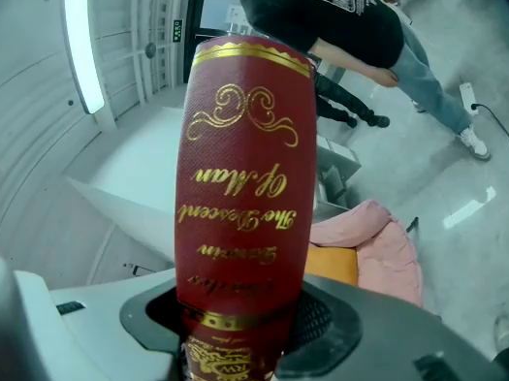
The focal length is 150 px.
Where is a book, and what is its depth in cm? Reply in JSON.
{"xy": [242, 194], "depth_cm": 4.8}
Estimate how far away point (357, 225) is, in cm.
54.7
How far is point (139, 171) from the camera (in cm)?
110.3
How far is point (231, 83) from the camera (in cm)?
4.5
